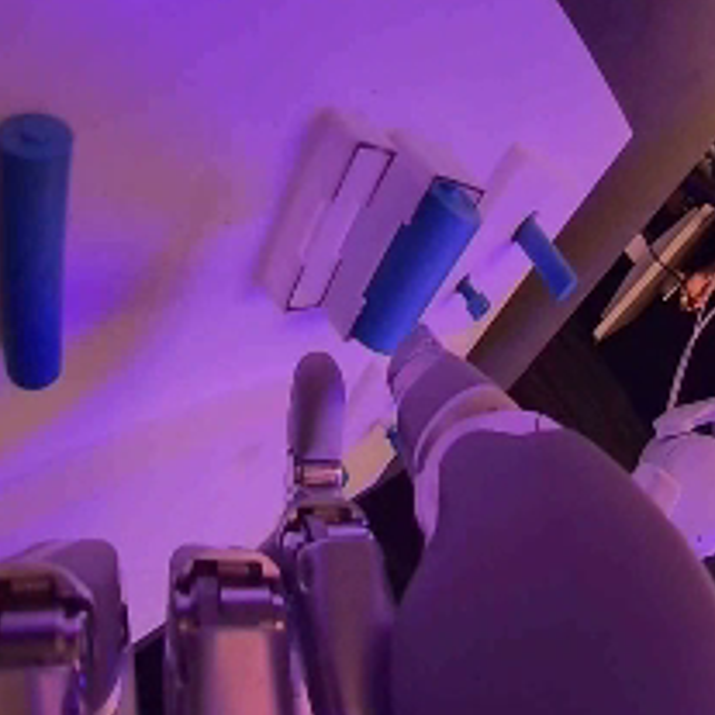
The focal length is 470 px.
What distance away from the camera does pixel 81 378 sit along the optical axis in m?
0.125

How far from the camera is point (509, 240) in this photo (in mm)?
266

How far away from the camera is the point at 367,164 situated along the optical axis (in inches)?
5.31

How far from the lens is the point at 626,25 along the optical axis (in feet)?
0.651

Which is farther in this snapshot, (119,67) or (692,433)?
(692,433)

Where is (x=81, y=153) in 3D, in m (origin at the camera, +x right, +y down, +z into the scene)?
(-0.058, -0.037, 0.089)

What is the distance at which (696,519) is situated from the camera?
0.951ft

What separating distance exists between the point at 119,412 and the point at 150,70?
9.2cm

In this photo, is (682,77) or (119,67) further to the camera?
(682,77)

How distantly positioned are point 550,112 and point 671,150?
1.084 ft

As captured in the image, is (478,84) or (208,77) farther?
(478,84)

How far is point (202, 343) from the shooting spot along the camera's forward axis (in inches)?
6.21

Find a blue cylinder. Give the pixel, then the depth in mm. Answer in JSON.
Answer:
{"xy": [32, 243], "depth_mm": 77}

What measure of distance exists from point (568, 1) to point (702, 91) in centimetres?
32.6

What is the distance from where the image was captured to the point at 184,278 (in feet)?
0.437

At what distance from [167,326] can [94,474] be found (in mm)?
57

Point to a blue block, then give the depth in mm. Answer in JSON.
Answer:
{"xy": [412, 264], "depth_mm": 166}

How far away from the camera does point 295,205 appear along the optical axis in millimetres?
143

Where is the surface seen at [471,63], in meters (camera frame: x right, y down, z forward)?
(0.037, -0.083, 0.151)
